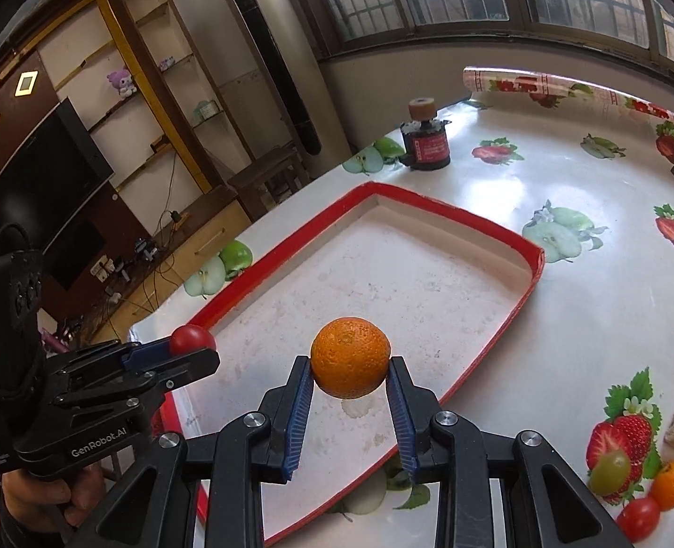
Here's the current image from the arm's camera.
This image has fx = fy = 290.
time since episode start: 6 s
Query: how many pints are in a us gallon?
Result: there are 8 pints in a us gallon.
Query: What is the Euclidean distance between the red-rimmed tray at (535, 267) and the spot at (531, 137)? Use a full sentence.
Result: From the red-rimmed tray at (535, 267) to the spot at (531, 137) it is 11.7 inches.
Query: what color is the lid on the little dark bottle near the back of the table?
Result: light brown
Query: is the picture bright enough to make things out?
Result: yes, well lit by daylight
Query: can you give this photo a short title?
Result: gripper holding an orange over a tray
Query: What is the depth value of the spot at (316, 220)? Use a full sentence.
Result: The image puts the spot at (316, 220) at a depth of 11.5 inches.
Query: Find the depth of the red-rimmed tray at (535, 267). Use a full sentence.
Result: The z-distance from the camera to the red-rimmed tray at (535, 267) is 6.9 inches.
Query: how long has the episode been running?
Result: it's been running for 6 seconds.
